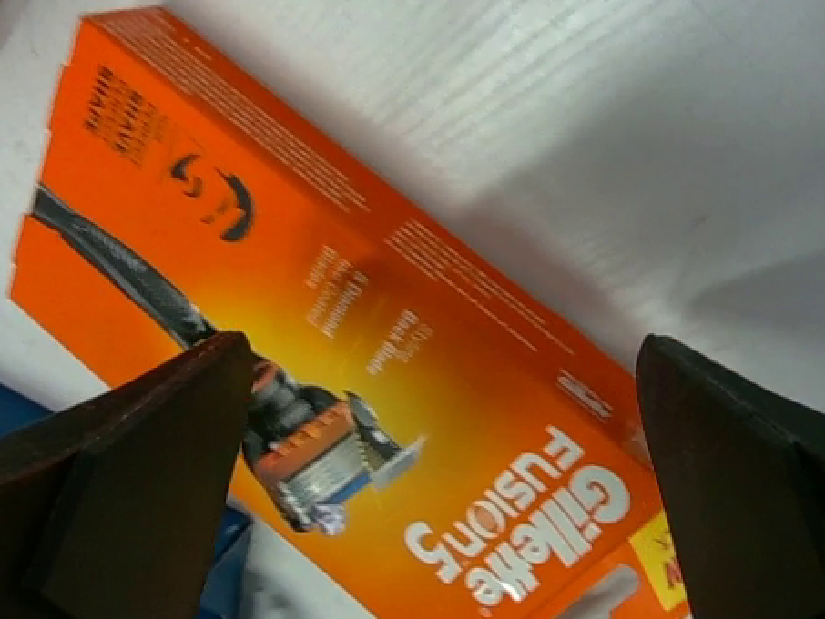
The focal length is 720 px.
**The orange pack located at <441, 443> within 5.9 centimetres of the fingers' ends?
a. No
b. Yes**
b

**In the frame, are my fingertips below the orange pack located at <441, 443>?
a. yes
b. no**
b

